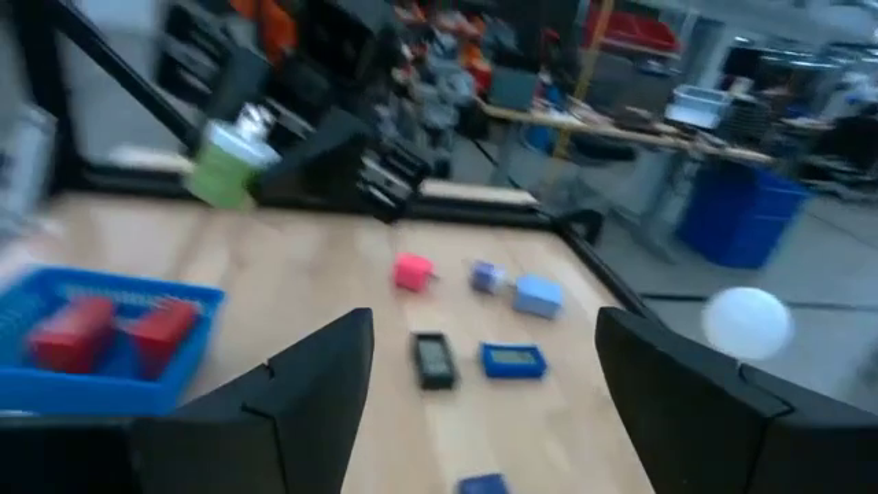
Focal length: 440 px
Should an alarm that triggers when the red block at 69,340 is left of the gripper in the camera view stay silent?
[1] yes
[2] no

[2]

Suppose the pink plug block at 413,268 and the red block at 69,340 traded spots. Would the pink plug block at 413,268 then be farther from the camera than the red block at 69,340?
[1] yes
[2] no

[2]

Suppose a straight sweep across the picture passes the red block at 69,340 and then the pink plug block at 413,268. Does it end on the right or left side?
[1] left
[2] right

[2]

